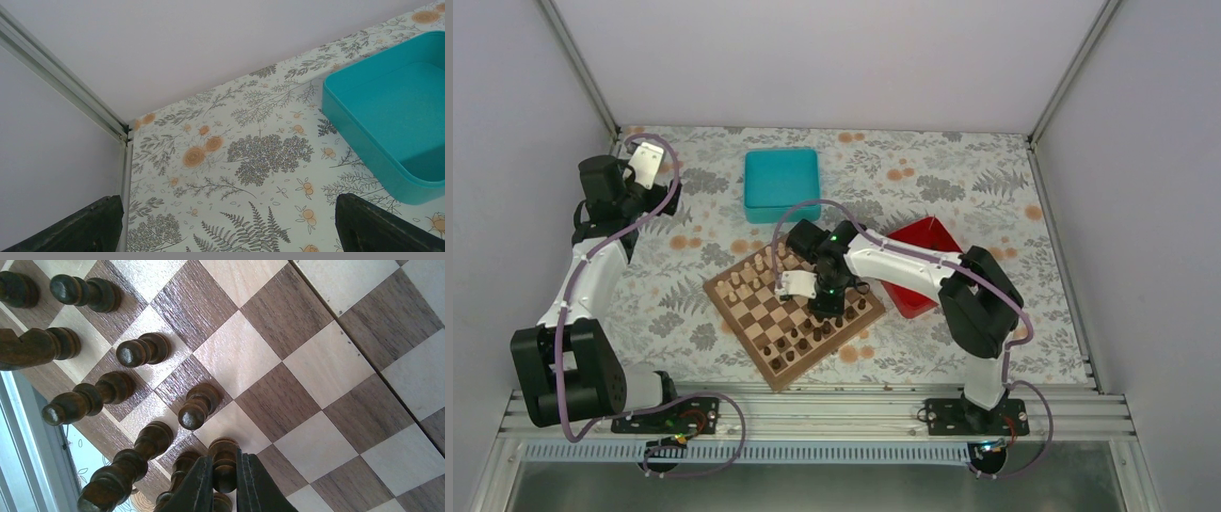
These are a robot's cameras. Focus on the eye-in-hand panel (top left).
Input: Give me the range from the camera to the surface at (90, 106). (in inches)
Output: 17.3 in.
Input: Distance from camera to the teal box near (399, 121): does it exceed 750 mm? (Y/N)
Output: N.
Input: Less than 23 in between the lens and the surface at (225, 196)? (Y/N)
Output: Y.
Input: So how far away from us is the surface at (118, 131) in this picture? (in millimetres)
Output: 497 mm.
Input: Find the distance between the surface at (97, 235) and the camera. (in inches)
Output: 3.0 in.
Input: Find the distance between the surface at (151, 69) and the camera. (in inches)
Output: 17.2 in.
